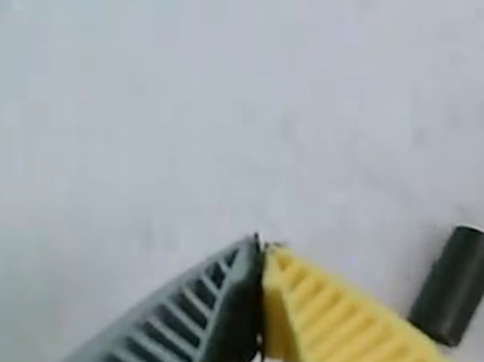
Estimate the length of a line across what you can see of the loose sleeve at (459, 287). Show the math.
Actual size ≈ 1.7 cm
Edges: (430, 272), (481, 298)
Size in the image = √((481 - 430)² + (298 - 272)²) = 57 px
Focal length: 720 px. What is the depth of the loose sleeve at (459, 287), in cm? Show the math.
Distance = focal length × actual size / size in the image = 720 × 1.7 / 57 = 21.5 cm
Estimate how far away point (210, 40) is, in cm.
29.3
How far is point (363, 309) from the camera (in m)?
0.11
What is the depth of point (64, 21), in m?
0.31
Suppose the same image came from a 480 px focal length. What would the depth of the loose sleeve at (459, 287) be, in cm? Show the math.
Distance = focal length × actual size / size in the image = 480 × 1.7 / 57 = 14.3 cm
